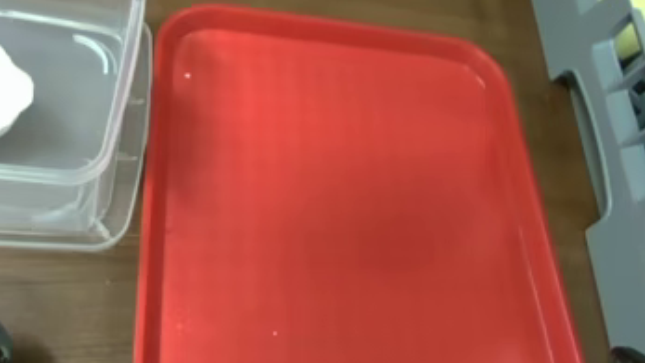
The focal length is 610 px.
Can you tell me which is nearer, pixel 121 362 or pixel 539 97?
pixel 121 362

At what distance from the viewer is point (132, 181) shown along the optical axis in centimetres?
39.7

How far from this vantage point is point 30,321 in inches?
13.57

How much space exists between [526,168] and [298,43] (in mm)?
211

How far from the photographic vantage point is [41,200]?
347 mm

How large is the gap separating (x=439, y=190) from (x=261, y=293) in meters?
0.165

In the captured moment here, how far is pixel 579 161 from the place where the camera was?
0.531 m

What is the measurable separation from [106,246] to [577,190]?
14.95 inches

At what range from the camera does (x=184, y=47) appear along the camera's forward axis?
462mm

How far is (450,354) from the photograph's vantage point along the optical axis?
40.8 centimetres

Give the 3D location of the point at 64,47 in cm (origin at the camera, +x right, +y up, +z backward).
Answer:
(-18.9, 9.8, -43.1)

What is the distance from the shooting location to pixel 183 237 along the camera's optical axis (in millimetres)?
392

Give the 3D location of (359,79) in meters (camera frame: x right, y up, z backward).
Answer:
(0.031, 0.085, -0.496)

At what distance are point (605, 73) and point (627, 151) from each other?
7.7 cm

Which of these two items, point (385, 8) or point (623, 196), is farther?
point (385, 8)

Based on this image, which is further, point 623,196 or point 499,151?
point 499,151

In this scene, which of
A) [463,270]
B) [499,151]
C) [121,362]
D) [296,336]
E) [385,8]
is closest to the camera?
[121,362]

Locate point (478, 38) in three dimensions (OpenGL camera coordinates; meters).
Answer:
(0.148, 0.136, -0.569)

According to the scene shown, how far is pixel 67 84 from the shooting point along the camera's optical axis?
0.420 m

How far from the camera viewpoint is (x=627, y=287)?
44.4 cm

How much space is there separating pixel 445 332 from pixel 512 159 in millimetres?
163

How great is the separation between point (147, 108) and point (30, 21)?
0.114m

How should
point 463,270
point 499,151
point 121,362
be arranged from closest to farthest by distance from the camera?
point 121,362 → point 463,270 → point 499,151
